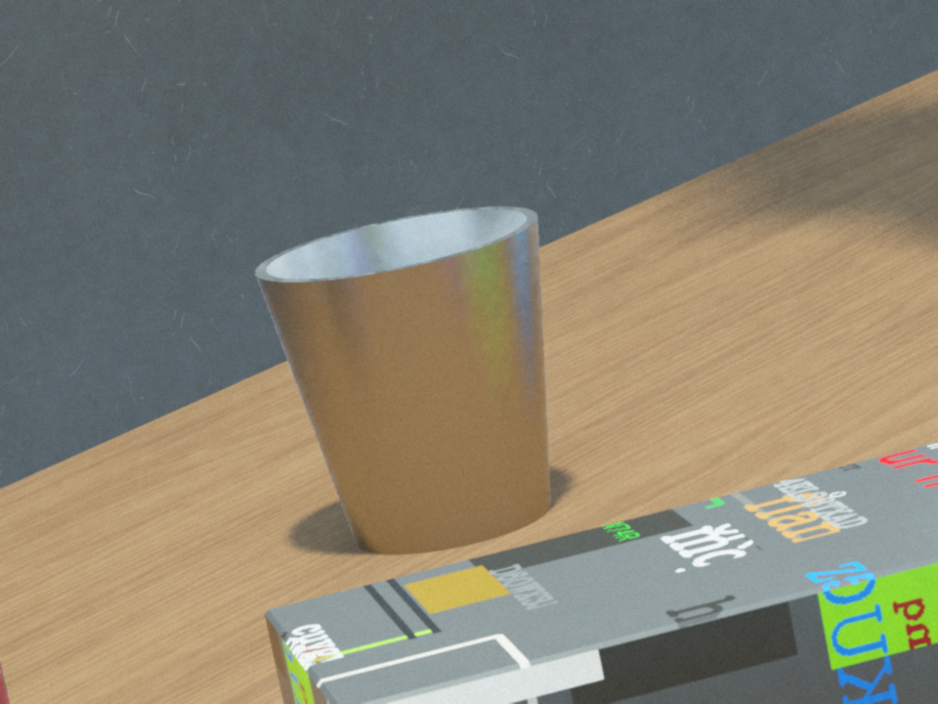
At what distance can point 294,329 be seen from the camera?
101.7 cm

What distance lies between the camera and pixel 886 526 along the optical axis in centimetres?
68.7

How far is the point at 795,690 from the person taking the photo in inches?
26.00

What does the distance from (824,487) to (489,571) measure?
0.063 m

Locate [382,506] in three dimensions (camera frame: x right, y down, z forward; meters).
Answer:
(-0.022, 0.039, 1.024)

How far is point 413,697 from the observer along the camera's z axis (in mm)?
646

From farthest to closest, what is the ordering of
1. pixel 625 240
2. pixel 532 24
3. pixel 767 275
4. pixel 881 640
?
pixel 532 24 > pixel 625 240 > pixel 767 275 > pixel 881 640

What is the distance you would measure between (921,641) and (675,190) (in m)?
0.810

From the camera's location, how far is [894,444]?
1.039 meters

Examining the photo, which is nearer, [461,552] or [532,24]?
[461,552]

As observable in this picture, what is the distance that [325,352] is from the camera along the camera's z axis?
39.86 inches

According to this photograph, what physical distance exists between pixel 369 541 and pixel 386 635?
35.2 centimetres

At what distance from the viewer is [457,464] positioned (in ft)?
3.335

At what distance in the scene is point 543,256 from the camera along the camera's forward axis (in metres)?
1.390

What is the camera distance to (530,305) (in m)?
1.022

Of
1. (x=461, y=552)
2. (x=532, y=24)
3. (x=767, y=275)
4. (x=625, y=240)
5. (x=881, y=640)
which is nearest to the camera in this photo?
(x=881, y=640)

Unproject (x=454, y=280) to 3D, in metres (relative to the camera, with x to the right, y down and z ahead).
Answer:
(-0.004, -0.018, 1.002)

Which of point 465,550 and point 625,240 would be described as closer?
point 465,550

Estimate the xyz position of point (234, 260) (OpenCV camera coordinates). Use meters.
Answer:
(-0.084, -0.032, 1.424)

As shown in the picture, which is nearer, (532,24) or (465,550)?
(465,550)

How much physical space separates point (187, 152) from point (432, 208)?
5.39 inches

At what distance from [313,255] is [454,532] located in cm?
8.9

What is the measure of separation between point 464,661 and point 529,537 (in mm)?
363
